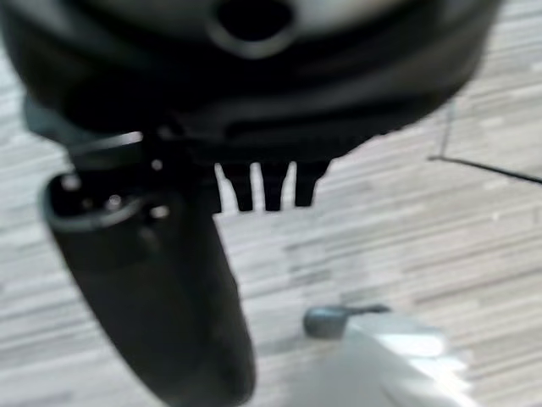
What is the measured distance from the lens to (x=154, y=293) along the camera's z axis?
0.064 meters

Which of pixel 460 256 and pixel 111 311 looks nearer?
pixel 111 311

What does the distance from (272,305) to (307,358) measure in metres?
0.129

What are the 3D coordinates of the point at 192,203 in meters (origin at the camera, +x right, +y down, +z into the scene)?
(-0.020, -0.002, 0.067)

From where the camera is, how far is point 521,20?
0.631 metres

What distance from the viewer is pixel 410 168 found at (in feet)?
1.970

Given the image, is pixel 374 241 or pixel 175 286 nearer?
pixel 175 286

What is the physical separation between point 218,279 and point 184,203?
0.024m

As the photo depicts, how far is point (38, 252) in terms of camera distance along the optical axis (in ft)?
2.122

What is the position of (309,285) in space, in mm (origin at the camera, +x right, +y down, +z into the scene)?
(91, 165, 570)

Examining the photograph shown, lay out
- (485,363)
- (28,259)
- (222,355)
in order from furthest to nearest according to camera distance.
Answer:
(28,259), (485,363), (222,355)

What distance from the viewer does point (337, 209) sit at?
0.596 meters

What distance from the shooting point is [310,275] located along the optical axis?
574 mm

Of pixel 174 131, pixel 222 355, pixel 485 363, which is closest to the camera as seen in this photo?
pixel 174 131

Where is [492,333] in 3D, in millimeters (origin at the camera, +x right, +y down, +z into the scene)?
(475, 259, 537)

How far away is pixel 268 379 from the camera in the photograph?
1.778ft

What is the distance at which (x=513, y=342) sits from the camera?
0.531m

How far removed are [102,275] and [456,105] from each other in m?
0.788

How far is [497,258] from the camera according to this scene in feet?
1.832

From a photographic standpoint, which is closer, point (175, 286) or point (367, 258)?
point (175, 286)

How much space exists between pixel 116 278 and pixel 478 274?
71.0cm

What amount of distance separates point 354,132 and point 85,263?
6.7cm

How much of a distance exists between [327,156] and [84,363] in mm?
767
